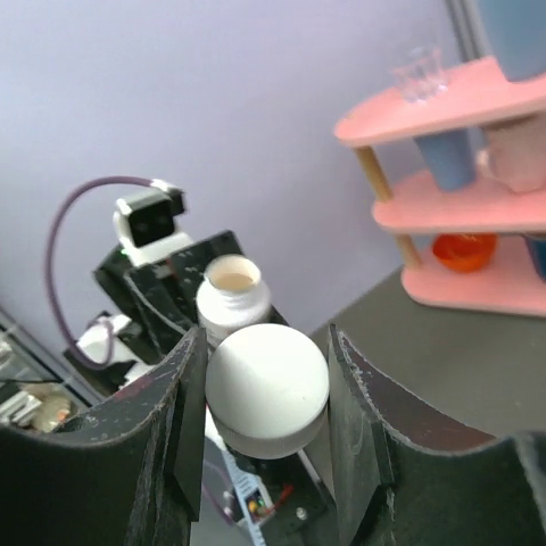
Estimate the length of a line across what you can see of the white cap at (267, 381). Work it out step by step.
Real size ≈ 4.0 cm
Edge pixels: (267, 324), (267, 458)
Size in the image = 458 − 324 = 134 px
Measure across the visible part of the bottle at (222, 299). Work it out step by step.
Real size ≈ 4.8 cm
Edge pixels: (198, 311), (261, 280)
Size in the image = √((261 − 198)² + (311 − 280)²) = 70 px
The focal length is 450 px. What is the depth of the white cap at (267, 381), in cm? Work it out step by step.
Depth = focal length × real size / size in the image = 450 × 4.0 / 134 = 13.4 cm
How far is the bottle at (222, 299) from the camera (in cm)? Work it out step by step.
Depth = focal length × real size / size in the image = 450 × 4.8 / 70 = 30.9 cm
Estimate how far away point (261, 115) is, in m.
0.790
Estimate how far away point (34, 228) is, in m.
0.725
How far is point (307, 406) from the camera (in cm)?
12.5
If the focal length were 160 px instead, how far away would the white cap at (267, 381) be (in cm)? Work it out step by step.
Depth = focal length × real size / size in the image = 160 × 4.0 / 134 = 4.8 cm
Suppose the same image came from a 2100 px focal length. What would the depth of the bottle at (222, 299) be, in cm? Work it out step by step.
Depth = focal length × real size / size in the image = 2100 × 4.8 / 70 = 144.0 cm
